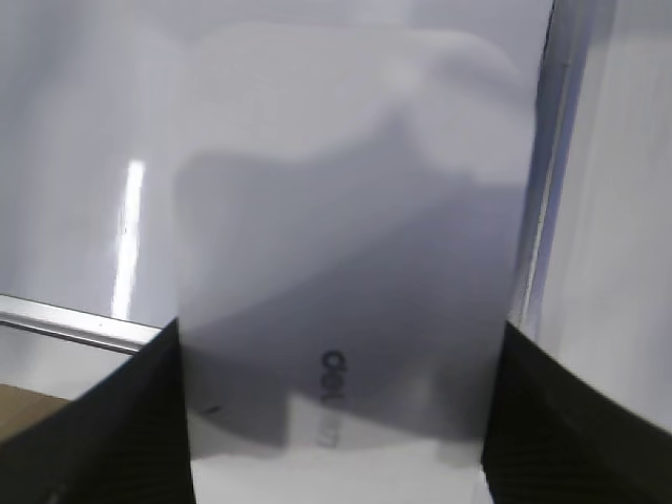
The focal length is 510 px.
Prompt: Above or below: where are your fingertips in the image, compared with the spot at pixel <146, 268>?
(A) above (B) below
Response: (B)

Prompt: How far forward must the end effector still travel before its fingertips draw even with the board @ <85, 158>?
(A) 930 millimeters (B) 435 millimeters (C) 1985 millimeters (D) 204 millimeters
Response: (D)

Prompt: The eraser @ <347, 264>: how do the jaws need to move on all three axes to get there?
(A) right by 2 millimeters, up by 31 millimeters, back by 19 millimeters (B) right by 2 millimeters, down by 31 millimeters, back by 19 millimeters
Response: (A)

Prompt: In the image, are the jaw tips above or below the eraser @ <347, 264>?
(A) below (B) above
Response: (A)

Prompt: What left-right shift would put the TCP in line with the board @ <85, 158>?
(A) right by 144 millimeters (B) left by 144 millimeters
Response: (B)

